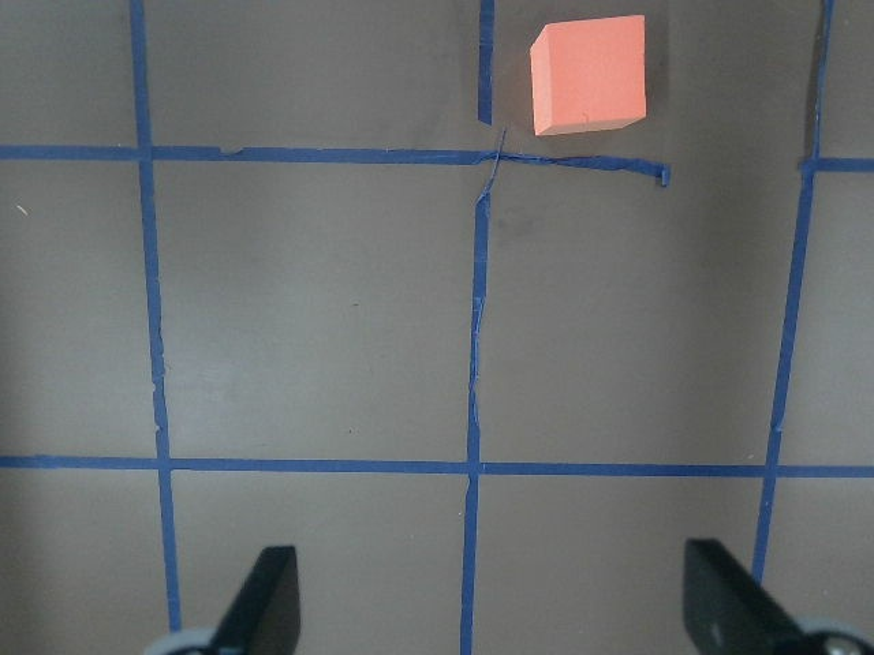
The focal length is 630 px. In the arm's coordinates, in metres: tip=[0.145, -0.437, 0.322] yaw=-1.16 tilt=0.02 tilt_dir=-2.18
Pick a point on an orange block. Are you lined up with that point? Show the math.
Orange block: at (587, 62)
Where the gripper would land: (453, 352)
Gap right in the picture ≈ 0.084 m
Gap up in the picture ≈ 0.191 m
Picture right, in the arm's axes = (cos(yaw), sin(yaw)) = (cos(-1.16), sin(-1.16)) = (0.399, -0.917)
Picture up, in the arm's axes = (-sin(yaw), cos(yaw)) = (0.917, 0.399)
Move = gap right × picture right + gap up × picture up = 0.084 × (0.399, -0.917) + 0.191 × (0.917, 0.399) = (0.209, -0.001) m
Goal = tip + move = (0.145, -0.437) + (0.209, -0.001) = (0.354, -0.438) m
Length of the move = √(0.209² + (-0.001)²) = 0.209 m
Lined up (within 0.02 m)? 0.209 ≥ 0.02, so no
